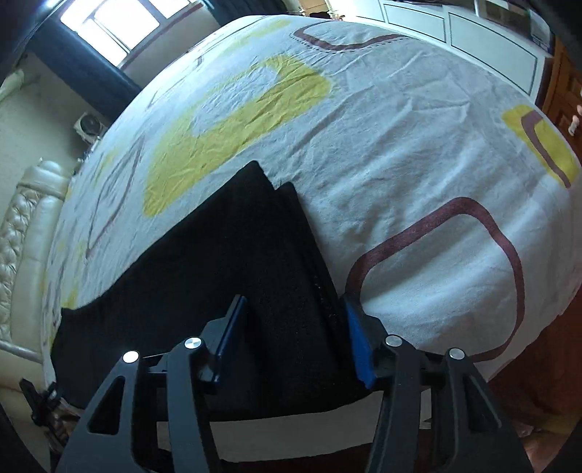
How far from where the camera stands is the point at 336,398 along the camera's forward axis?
0.088 meters

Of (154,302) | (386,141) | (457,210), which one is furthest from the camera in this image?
(154,302)

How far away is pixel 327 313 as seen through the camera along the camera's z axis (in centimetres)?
10.1

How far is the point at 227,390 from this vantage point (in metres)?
0.108

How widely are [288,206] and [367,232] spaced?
0.048 m

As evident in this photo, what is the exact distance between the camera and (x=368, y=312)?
101mm

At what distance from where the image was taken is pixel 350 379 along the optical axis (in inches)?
3.44

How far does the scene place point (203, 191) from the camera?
0.178m

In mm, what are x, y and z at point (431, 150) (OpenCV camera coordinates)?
(86, -59, 112)

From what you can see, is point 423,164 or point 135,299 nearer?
point 423,164

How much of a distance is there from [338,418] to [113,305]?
24.4cm

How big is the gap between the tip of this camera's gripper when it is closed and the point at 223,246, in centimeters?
5.8

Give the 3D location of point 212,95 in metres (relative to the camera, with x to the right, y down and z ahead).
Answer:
(-0.121, -0.222, 0.265)

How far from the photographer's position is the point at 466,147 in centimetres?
10.2

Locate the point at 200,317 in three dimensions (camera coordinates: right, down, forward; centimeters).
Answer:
(-6.0, 4.7, 12.9)

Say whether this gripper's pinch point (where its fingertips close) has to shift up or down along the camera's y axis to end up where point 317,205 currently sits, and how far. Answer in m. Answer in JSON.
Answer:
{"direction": "up", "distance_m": 0.059}

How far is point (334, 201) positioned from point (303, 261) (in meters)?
0.041

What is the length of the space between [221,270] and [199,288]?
0.021 metres

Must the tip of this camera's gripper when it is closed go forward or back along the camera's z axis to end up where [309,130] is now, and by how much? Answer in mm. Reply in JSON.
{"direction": "forward", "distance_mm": 26}

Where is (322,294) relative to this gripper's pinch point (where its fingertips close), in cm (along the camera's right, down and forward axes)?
(1.3, -1.2, -2.4)

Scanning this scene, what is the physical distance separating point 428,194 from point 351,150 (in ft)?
0.189

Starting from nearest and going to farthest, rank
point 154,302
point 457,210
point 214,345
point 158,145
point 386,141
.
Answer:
point 214,345, point 457,210, point 386,141, point 154,302, point 158,145

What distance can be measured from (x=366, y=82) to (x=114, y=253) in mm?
344

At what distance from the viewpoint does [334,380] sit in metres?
0.089

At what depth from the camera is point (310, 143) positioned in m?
0.149

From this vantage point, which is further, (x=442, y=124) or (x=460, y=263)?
(x=442, y=124)

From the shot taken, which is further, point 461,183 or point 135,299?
point 135,299
